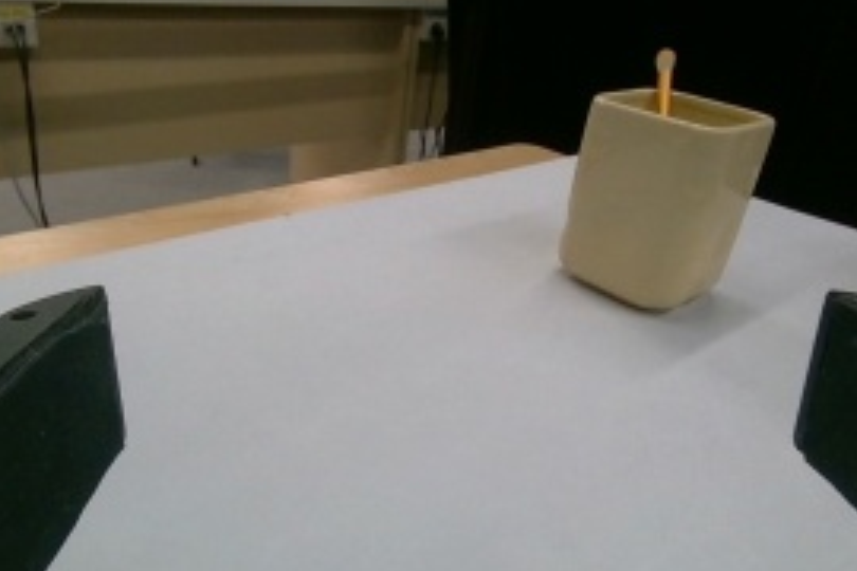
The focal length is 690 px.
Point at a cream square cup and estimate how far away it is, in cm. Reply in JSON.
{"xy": [671, 169], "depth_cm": 36.3}
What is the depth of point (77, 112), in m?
1.507
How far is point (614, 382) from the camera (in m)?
0.338
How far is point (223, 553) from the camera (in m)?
0.226
